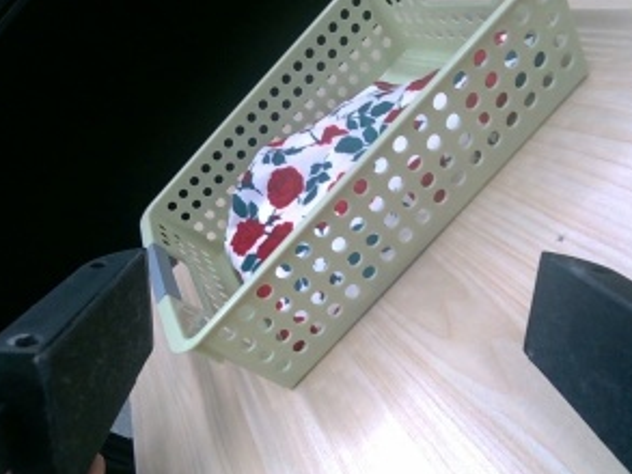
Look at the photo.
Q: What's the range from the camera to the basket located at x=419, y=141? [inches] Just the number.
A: 9.9
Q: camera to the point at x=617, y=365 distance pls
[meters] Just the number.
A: 0.063
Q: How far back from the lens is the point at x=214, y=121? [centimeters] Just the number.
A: 102.1
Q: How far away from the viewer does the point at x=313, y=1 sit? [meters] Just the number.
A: 0.970
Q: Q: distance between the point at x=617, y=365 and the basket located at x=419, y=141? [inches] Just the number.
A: 7.9
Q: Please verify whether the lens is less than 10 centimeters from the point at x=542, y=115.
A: no
